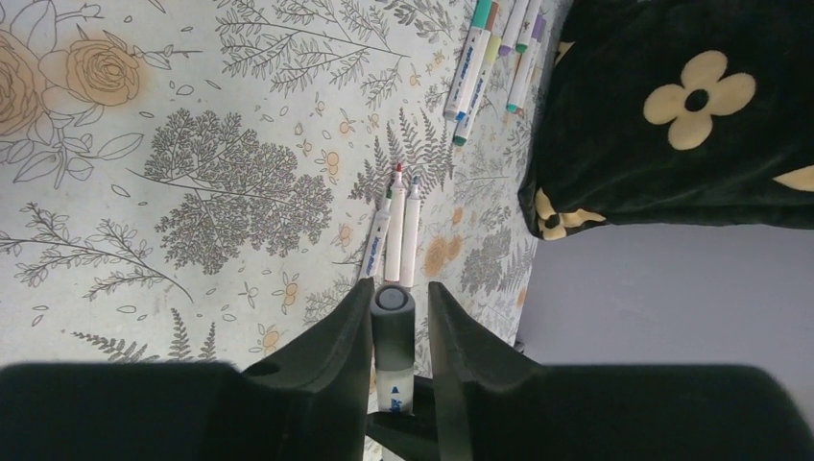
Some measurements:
For the white pen at pixel (524, 38) versus the fern-printed table cover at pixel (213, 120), the item nearer the tool tip is the fern-printed table cover.
